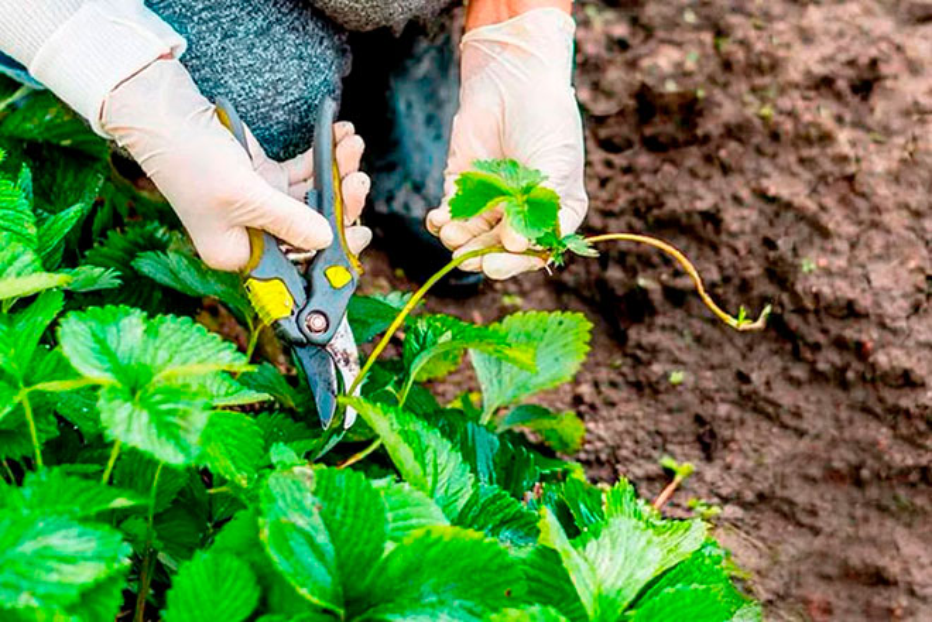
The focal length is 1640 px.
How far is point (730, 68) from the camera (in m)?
1.333
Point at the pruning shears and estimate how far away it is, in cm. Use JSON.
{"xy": [312, 286], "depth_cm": 100.7}
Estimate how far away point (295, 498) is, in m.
0.719
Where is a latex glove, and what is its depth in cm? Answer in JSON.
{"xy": [517, 130], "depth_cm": 110.1}
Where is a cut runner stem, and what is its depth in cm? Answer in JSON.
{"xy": [692, 274], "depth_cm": 98.7}
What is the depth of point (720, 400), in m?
1.242
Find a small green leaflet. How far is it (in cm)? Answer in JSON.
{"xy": [150, 375], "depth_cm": 71.4}
